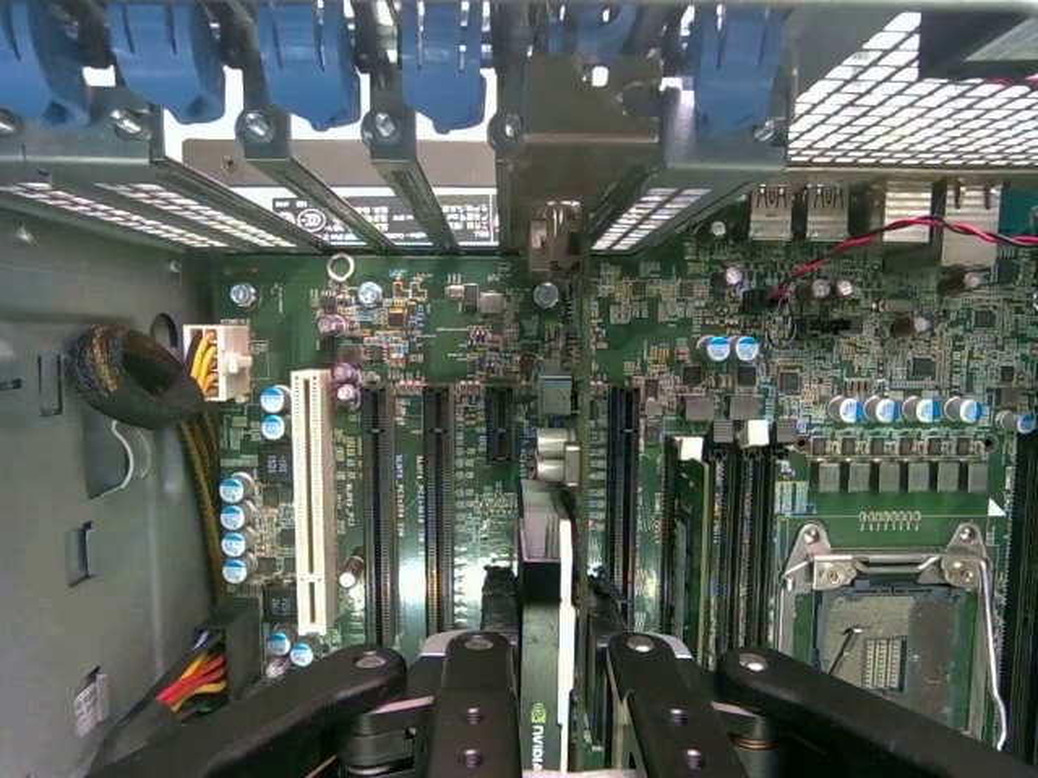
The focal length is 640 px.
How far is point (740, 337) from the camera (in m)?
0.21
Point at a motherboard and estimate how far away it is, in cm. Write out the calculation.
Pixel: (780, 469)
Opposite edges: (221, 457), (1013, 495)
Span in pixels = sqrt((1013 - 221)^2 + (495 - 457)^2) = 793 px
True span ≈ 27.4 cm
Distance from the camera = focal length * true span / span in pixels = 640 * 27.4 / 793 = 22.1 cm
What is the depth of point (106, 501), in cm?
16.6
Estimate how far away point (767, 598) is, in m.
0.22
